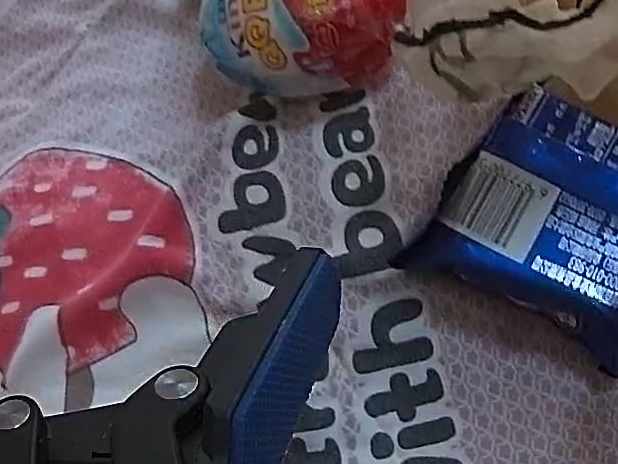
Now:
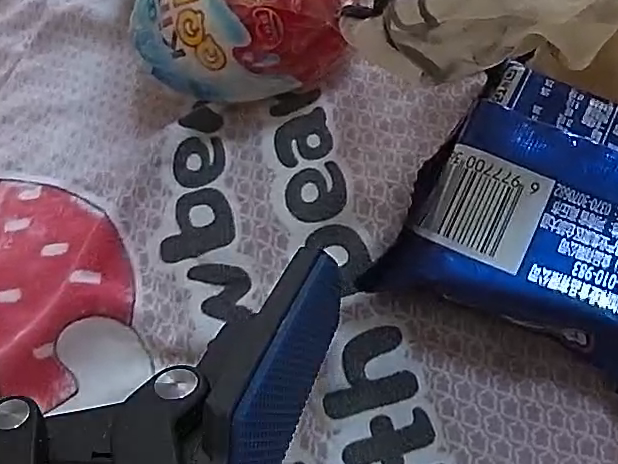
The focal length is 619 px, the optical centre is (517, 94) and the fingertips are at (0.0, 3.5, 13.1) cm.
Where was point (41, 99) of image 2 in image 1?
[105, 78]
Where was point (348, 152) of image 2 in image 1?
[387, 148]
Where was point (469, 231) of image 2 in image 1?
[487, 225]
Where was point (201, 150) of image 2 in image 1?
[257, 137]
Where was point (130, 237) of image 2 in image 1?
[192, 209]
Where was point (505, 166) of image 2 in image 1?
[520, 173]
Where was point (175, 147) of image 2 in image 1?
[235, 133]
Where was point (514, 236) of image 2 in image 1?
[523, 232]
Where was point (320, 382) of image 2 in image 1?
[351, 341]
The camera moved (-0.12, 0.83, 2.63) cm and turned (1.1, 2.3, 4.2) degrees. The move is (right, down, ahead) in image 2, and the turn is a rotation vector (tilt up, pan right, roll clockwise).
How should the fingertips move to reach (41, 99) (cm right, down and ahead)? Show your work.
In image 1: (105, 78)
Lens distortion: too large to triangulate
Depth ≈ 17.3 cm
Right of the camera ≈ -17.0 cm
Down from the camera ≈ 0.2 cm
Offset = (right, down, depth) - fingertips = (-17.0, 0.2, 17.3) - (0.0, 3.5, 13.1) = (-17.0, -3.3, 4.2) cm
Is that point where the fingertips would close? no
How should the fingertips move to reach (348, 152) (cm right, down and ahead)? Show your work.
In image 1: (387, 148)
Lens distortion: small
Without the rotation = (387, 148) rotated by (-1.1, -2.3, -4.2) degrees = (365, 171)
Parallax in y = 171 - 152 = 19 px
Pixels from centre = 171 - 94 = 77 px
Depth = (focal length × move down - pixels from centre × move ahead) / parallax = (619 × 0.83 - 77 × 2.63) / 19 = (513.77 - 202.51) / 19 = 311.26 / 19 = 16.4 cm
Right of the camera = (x - centre x) × depth / focal length = (348 - 517) × 16.4 / 619 = -4.5 cm
Down from the camera = (y - centre y) × depth / focal length = (152 - 94) × 16.4 / 619 = 1.5 cm
Offset = (right, down, depth) - fingertips = (-4.5, 1.5, 16.4) - (0.0, 3.5, 13.1) = (-4.5, -2.0, 3.3) cm
Is that point where the fingertips would close? no
